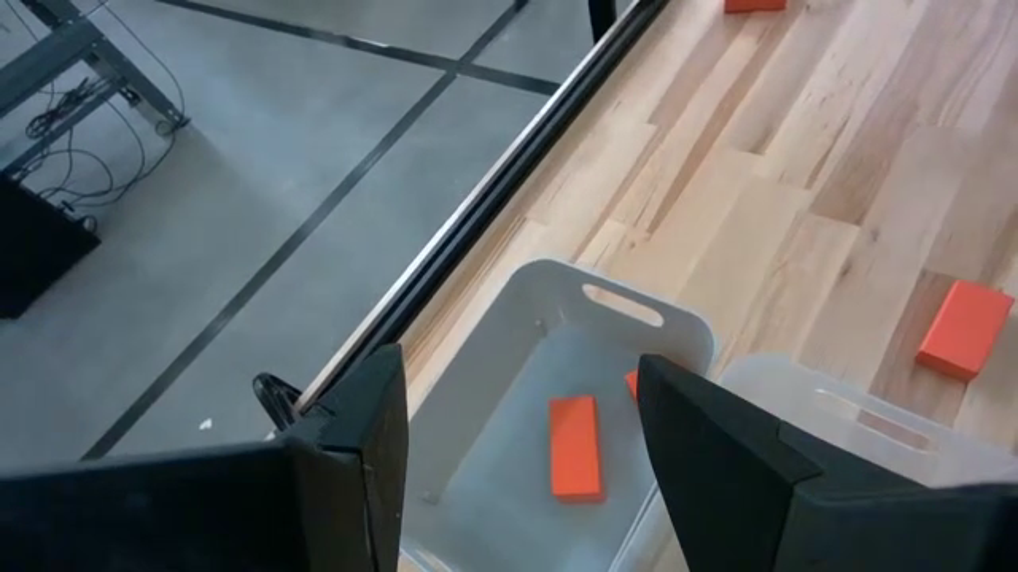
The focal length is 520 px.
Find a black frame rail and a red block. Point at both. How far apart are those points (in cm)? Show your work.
Black frame rail: pixel (393, 315), depth: about 43.9 cm
Red block: pixel (971, 318), depth: about 31.0 cm
Offset in the image plane: about 38.1 cm
Depth offset = 43.9 - 31.0 = 12.9 cm
Distance = sqrt(offset in the image plane^2 + depth offset^2) = sqrt(38.1^2 + 12.9^2) = 40.2 cm
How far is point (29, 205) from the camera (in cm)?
203.8
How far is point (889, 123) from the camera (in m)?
0.422
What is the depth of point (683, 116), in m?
0.489
